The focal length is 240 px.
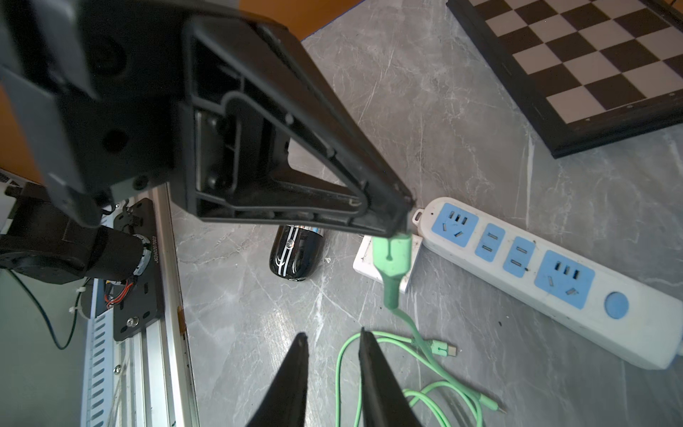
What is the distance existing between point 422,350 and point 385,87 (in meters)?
0.332

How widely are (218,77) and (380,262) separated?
79 mm

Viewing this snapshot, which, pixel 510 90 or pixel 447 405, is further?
pixel 510 90

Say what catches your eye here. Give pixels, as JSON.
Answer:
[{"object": "green cable", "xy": [392, 258]}]

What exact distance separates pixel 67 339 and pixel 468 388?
51.3 cm

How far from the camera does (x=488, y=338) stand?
0.715ft

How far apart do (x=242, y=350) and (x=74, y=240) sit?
221mm

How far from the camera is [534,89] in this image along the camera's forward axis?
0.265m

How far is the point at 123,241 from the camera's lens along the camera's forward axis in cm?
32.2

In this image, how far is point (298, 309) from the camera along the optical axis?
0.897 ft

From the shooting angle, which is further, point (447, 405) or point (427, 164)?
point (427, 164)

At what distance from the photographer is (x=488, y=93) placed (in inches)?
12.52

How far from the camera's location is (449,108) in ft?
1.064

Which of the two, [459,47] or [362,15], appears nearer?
[459,47]

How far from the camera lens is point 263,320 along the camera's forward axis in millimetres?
279

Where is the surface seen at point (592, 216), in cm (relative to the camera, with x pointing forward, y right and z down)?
(23.4, 25.3, 0.7)

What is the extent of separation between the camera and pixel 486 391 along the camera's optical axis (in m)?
0.204

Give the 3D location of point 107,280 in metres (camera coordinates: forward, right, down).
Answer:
(0.323, -0.307, 0.091)
